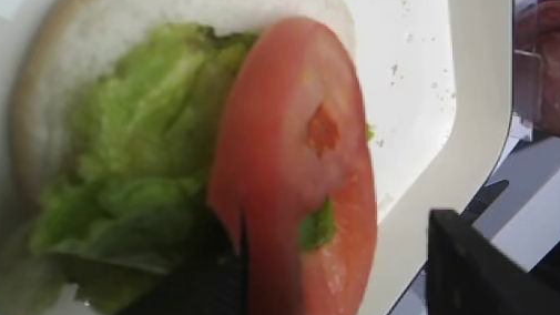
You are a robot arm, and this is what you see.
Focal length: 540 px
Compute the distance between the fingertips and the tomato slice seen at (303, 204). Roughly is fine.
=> 21 millimeters
